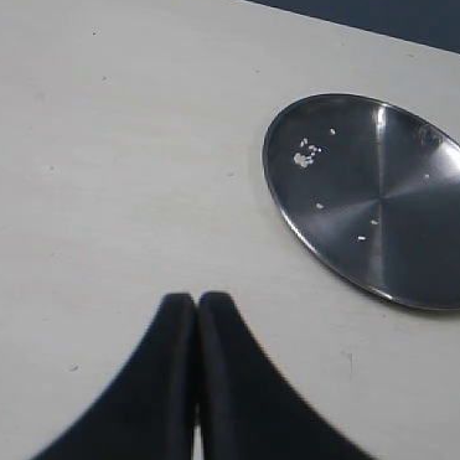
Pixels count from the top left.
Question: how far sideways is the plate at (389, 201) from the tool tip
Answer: Roughly 14.8 cm right for the plate at (389, 201).

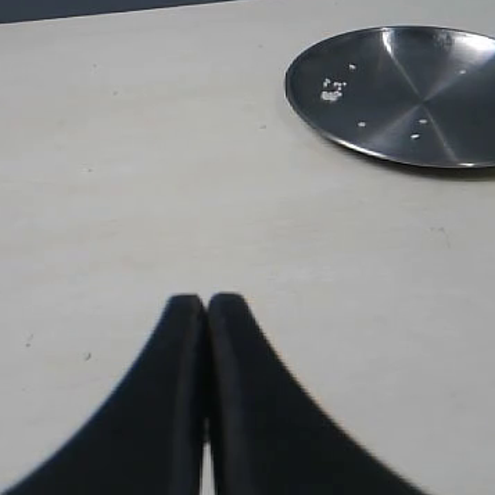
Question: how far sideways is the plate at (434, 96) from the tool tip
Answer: Roughly 17.1 cm right for the plate at (434, 96).

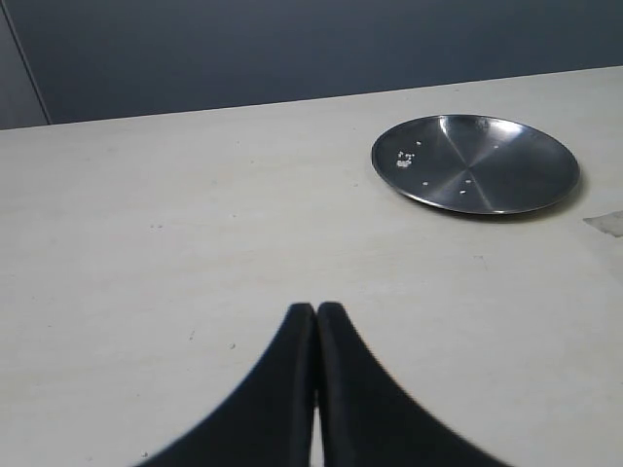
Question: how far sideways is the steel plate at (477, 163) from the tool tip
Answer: Roughly 17.2 cm right for the steel plate at (477, 163).

